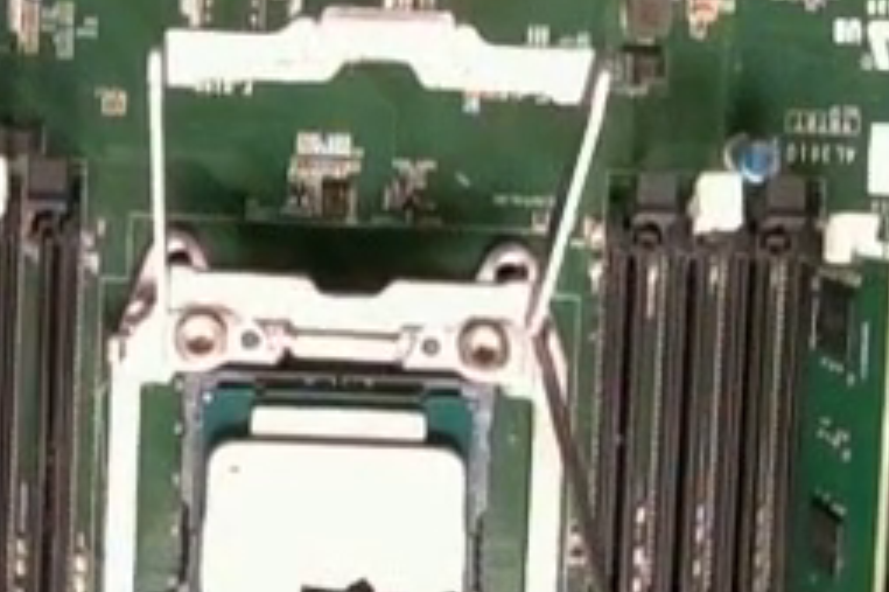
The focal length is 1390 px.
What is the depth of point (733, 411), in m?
0.229
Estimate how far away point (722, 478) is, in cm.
23.0
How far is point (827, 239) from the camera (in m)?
0.215
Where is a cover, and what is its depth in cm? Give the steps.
Pixel: (376, 57)
Edge pixels: (165, 46), (592, 62)
Span in the image = √((592 - 165)² + (62 - 46)²) = 427 px
Real span ≈ 7.0 cm
Depth = focal length · real span / span in the image = 1390 · 7.0 / 427 = 22.8 cm
